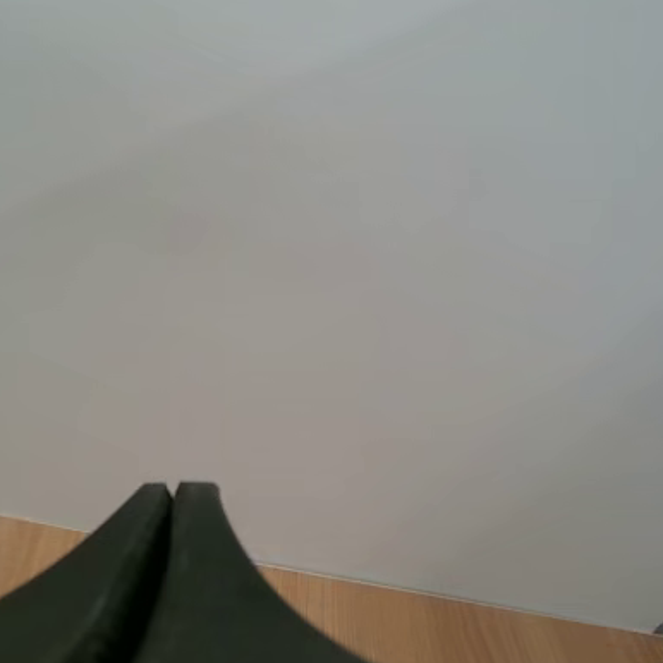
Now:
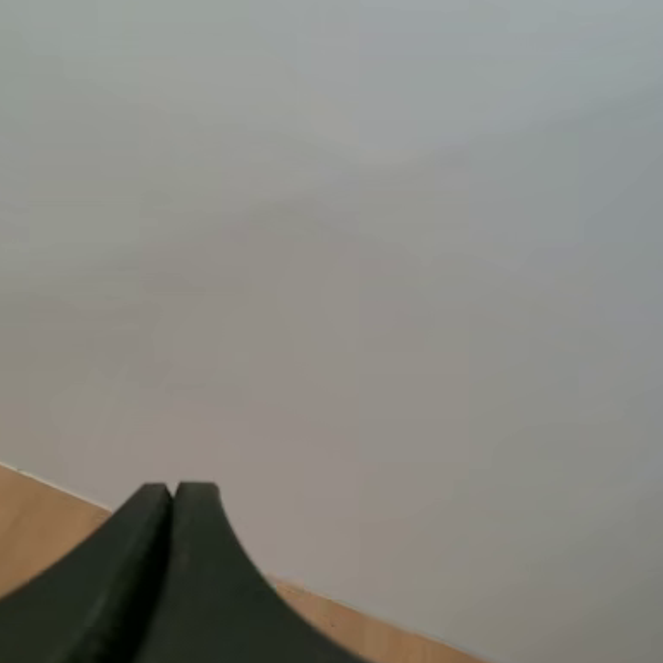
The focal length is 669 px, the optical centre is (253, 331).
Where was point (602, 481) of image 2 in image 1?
[460, 409]
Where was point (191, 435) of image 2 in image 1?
[46, 428]
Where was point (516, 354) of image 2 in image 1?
[354, 302]
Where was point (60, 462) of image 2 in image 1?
out of view
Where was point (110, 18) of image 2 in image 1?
out of view
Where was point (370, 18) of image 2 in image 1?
out of view
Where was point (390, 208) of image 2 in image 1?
[193, 171]
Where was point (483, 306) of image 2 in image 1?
[312, 259]
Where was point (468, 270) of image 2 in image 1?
[288, 224]
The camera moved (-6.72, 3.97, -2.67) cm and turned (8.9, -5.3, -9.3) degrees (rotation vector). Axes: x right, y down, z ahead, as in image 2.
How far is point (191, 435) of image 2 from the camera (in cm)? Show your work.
Match in image 1: (46, 428)
Lens distortion: small
Corrected for the turn = (46, 428) rotated by (-8.9, 5.3, 9.3) degrees = (85, 503)
Shift in x = 85 - 191 = -106 px
Pixels from centre = 85 - 253 = -168 px
Depth = (focal length * move right - pixels from centre * move ahead) / shift = (669 * (-6.72) - (-168) * (-2.67)) / (-106) = (-4495.68 - 448.56) / (-106) = -4944.24 / (-106) = 46.6 cm
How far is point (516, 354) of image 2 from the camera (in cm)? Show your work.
Match in image 1: (354, 302)
Lens distortion: small
Corrected for the turn = (354, 302) rotated by (-8.9, 5.3, 9.3) degrees = (414, 429)
Shift in x = 414 - 516 = -102 px
Pixels from centre = 414 - 253 = 161 px
Depth = (focal length * move right - pixels from centre * move ahead) / shift = (669 * (-6.72) - 161 * (-2.67)) / (-102) = (-4495.68 - (-429.87)) / (-102) = -4065.81 / (-102) = 39.9 cm
